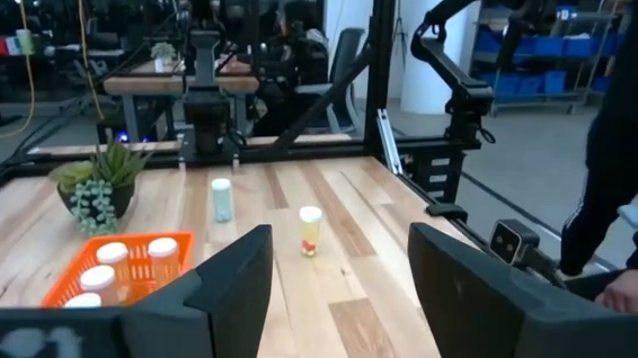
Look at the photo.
For the surface at (515, 351) versus the small green plant at (100, 185), closer to the camera is the surface at (515, 351).
For the surface at (498, 157) versus the surface at (541, 61), closer to the camera is the surface at (498, 157).
For the surface at (466, 88) versus the surface at (132, 159), closer to the camera is the surface at (132, 159).
